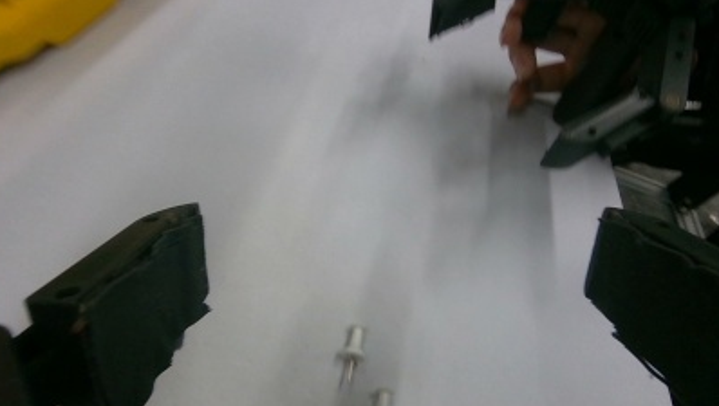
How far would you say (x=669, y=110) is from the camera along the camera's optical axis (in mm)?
144

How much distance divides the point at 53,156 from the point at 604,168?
308mm

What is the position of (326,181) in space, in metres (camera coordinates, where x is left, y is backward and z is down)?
(0.017, -0.198, -0.011)

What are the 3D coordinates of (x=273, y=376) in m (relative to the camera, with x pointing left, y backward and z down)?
(0.031, -0.140, 0.063)

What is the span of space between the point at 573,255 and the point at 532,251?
0.025m

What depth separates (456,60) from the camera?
28.8 centimetres

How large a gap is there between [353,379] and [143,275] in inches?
3.92

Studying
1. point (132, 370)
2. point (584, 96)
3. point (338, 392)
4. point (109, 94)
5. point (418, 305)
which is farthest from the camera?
point (584, 96)

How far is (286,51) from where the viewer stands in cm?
25.1

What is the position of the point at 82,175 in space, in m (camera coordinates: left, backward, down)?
(0.120, -0.168, -0.012)

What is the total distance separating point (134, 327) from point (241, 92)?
0.177 m

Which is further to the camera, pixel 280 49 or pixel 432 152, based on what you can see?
pixel 280 49

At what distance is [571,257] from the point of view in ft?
0.675

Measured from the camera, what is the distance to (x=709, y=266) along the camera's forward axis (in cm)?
6.4

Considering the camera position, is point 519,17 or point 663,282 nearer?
point 663,282

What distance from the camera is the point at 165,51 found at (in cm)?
22.6

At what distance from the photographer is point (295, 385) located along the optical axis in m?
0.140

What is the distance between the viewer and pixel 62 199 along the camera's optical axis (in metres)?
0.160

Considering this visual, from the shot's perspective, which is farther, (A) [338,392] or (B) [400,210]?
(B) [400,210]

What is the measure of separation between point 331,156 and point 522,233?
0.360 ft

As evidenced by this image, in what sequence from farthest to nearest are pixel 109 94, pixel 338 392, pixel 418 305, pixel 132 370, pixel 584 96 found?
1. pixel 584 96
2. pixel 109 94
3. pixel 418 305
4. pixel 338 392
5. pixel 132 370

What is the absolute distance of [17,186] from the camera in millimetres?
158

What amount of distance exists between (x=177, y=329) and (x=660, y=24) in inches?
8.30
